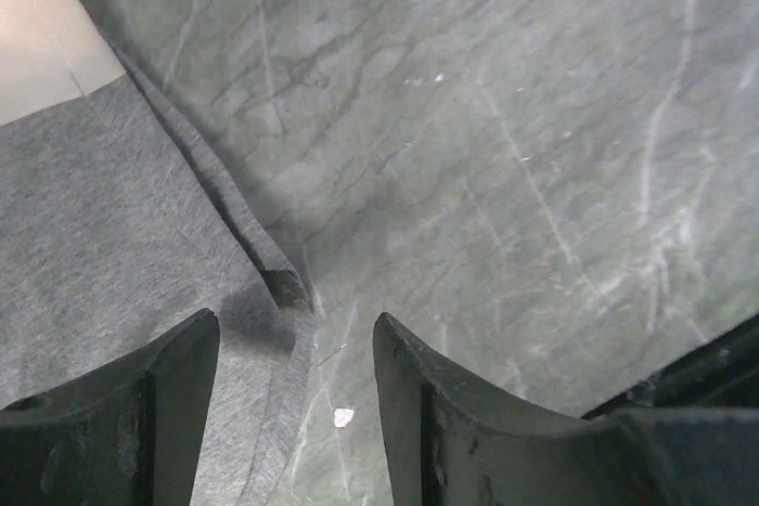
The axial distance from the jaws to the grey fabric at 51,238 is one inch.
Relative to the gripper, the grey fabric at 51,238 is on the left.
